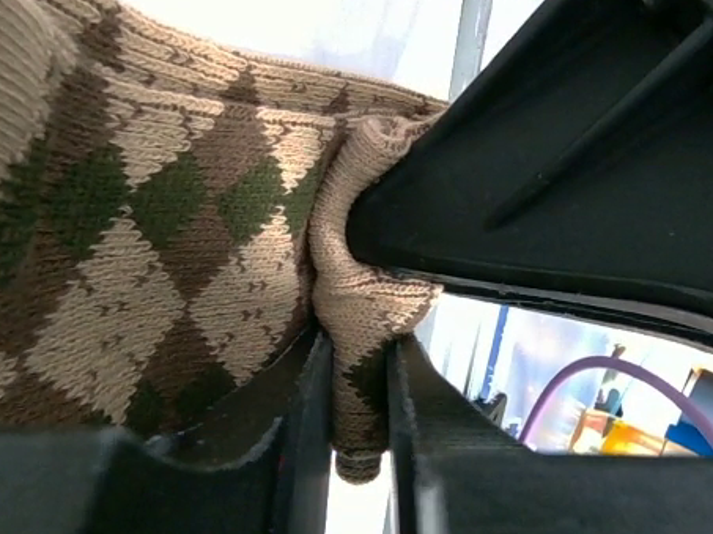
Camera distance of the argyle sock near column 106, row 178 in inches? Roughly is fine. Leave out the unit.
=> 3
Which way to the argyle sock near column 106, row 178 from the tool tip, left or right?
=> left
